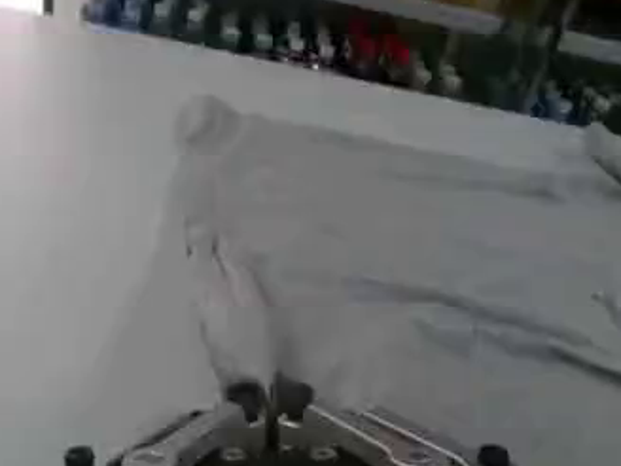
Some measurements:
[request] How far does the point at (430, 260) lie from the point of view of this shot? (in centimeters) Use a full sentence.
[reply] The point at (430, 260) lies at roughly 38.7 cm from the camera.
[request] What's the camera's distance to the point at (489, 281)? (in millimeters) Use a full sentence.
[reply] In camera coordinates, the point at (489, 281) has a depth of 382 mm.
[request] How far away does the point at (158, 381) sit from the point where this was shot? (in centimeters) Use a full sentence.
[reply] From the viewpoint of this photo, the point at (158, 381) is 25.9 cm away.
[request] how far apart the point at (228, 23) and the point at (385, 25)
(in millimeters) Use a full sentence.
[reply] A straight line from the point at (228, 23) to the point at (385, 25) would be 369 mm long.
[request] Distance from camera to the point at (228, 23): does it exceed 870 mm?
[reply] Yes
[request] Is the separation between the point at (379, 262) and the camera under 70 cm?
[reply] Yes
